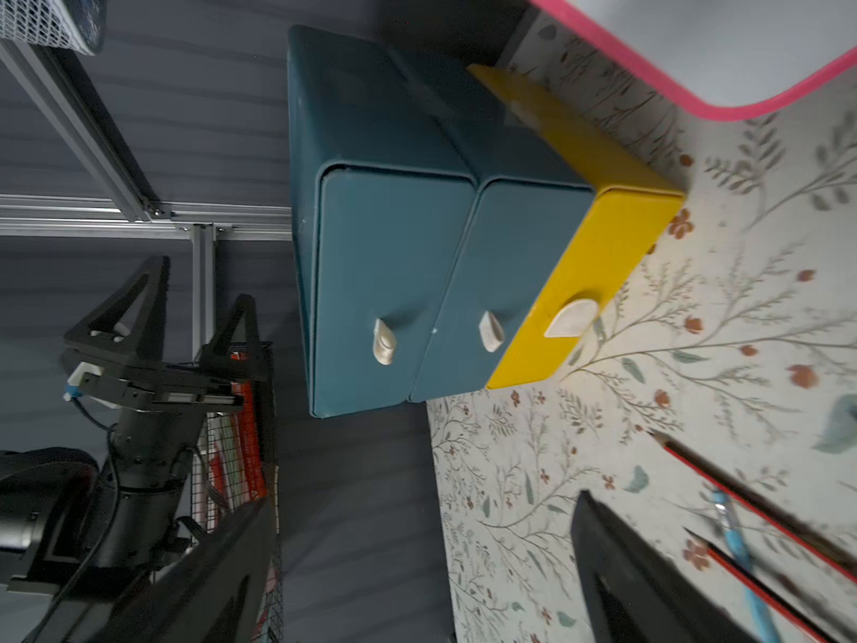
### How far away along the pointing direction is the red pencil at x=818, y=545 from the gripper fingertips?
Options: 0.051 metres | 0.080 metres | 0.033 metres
0.051 metres

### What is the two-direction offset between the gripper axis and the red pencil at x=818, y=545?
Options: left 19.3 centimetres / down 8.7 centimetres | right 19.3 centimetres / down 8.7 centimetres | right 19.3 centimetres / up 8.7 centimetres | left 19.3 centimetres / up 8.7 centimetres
right 19.3 centimetres / down 8.7 centimetres

